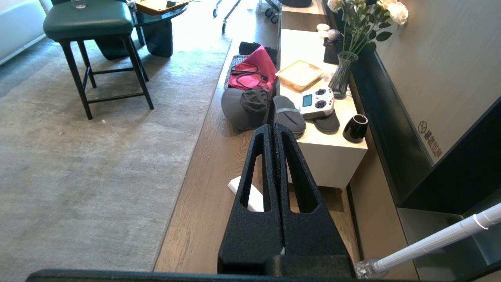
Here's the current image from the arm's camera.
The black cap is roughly 285 mm across.
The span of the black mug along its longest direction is 121 mm.
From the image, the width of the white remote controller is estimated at 148 mm.
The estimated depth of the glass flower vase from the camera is 1281 mm.
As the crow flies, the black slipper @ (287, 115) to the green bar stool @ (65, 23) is 1218 mm.
